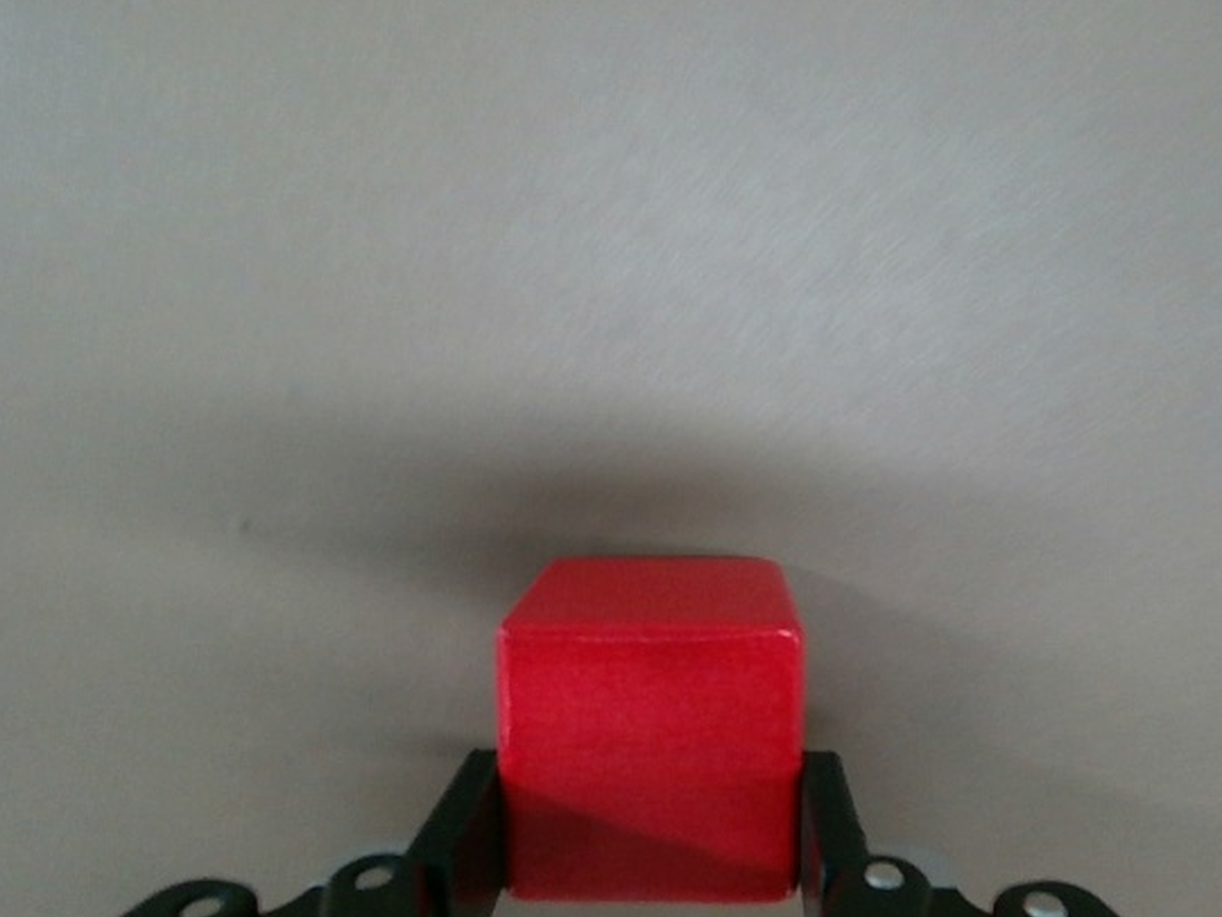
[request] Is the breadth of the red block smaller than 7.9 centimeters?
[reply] yes
